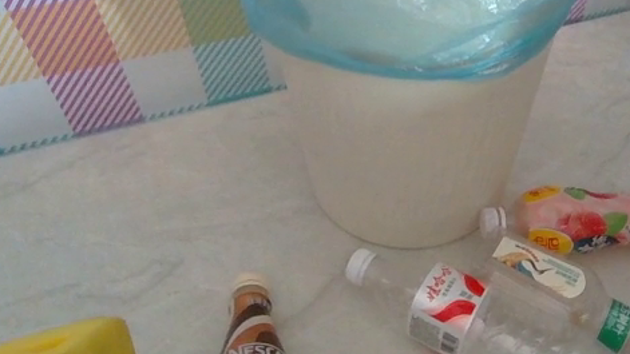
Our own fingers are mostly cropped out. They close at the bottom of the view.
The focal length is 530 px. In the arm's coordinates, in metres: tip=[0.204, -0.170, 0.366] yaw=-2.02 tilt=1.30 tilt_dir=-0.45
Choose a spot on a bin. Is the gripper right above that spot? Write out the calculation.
Bin: at (400, 38)
Going straight down, the gripper lands: below the picture
Offset right in the picture ~ 0.013 m
Offset up in the picture ~ 0.244 m
Picture right, in the arm's axes = (cos(yaw), sin(yaw)) = (cos(-2.02), sin(-2.02)) = (-0.434, -0.901)
Picture up, in the arm's axes = (-sin(yaw), cos(yaw)) = (0.901, -0.434)
Move = offset right * picture right + offset up * picture up = 0.013 * (-0.434, -0.901) + 0.244 * (0.901, -0.434) = (0.214, -0.118) m
New position = tip + move = (0.204, -0.170) + (0.214, -0.118) = (0.418, -0.288) m
Length of the move = sqrt(0.214**2 + (-0.118)**2) = 0.244 m
Lined up (within 0.02 m)? 0.244 >= 0.02, so no
